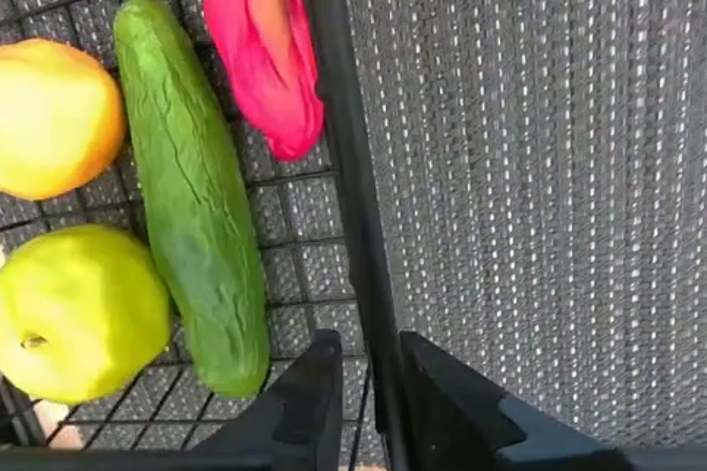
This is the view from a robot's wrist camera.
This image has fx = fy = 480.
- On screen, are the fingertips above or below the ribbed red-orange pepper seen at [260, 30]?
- Below.
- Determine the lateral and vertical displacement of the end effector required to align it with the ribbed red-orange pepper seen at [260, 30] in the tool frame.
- 34 millimeters left and 74 millimeters up.
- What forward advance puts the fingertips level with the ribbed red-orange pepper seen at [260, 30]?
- 78 millimeters.
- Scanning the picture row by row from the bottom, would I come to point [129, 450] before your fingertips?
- Yes.
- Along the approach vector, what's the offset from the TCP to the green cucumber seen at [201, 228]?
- 73 millimeters.
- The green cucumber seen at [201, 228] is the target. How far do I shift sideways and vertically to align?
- 58 millimeters left and 8 millimeters up.
